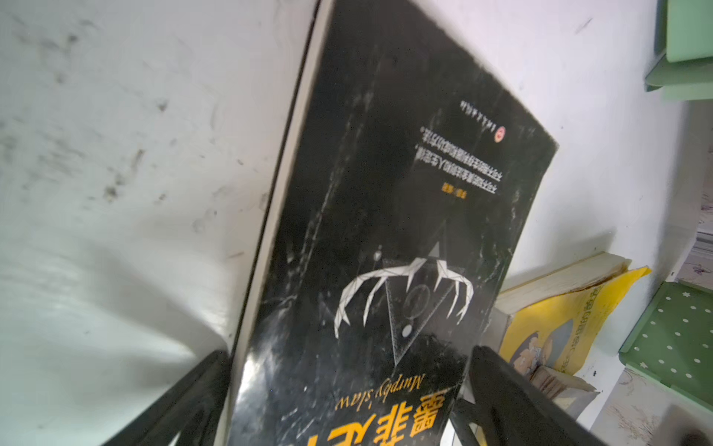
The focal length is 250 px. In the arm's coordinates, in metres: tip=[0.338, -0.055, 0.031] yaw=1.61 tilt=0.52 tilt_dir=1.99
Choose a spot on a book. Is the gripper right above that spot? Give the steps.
Book: at (417, 155)
Going straight down, the gripper lands at: (343, 347)
Error right in the picture: about 0.032 m
Error up in the picture: about 0.070 m
Picture right, in the arm's axes = (cos(yaw), sin(yaw)) = (cos(1.61), sin(1.61)) = (-0.039, 0.999)
Picture up, in the arm's axes = (-sin(yaw), cos(yaw)) = (-0.999, -0.039)
Move = error right * picture right + error up * picture up = 0.032 * (-0.039, 0.999) + 0.070 * (-0.999, -0.039) = (-0.071, 0.029) m
New position = tip + move = (0.338, -0.055) + (-0.071, 0.029) = (0.267, -0.026) m
Distance to move = sqrt((-0.071)^2 + 0.029^2) = 0.077 m
Lined up (within 0.02 m)? 0.077 >= 0.02, so no
